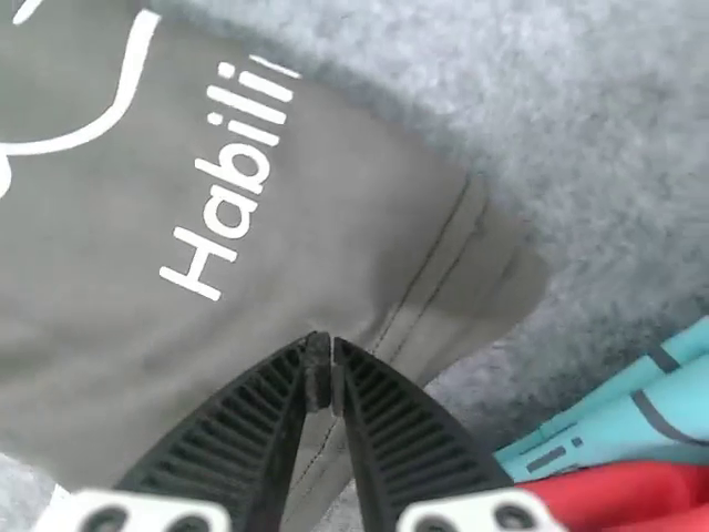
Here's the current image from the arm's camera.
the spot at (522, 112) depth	5.1 inches
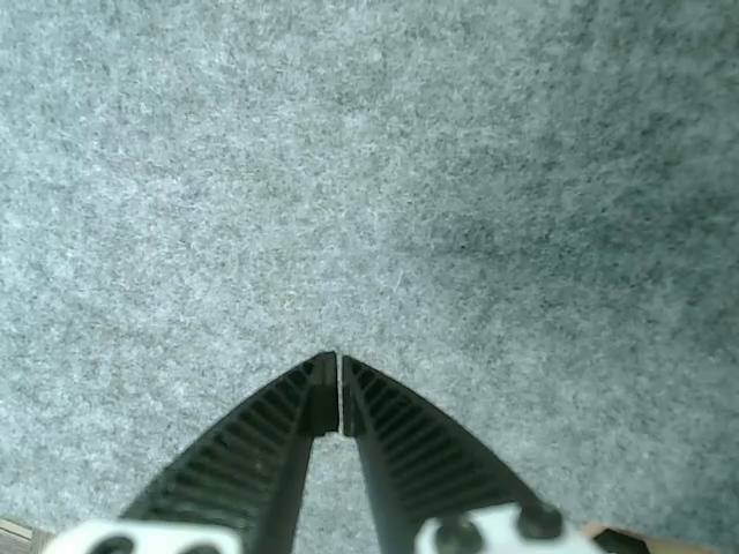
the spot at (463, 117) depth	6.2 inches
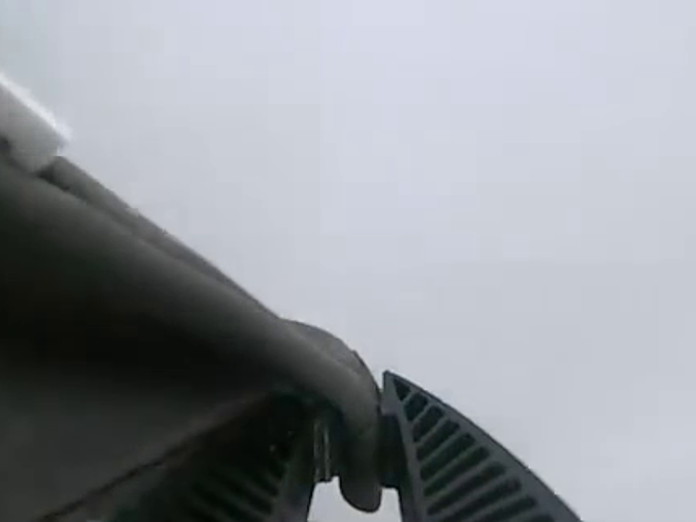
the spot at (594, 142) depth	20.1 inches
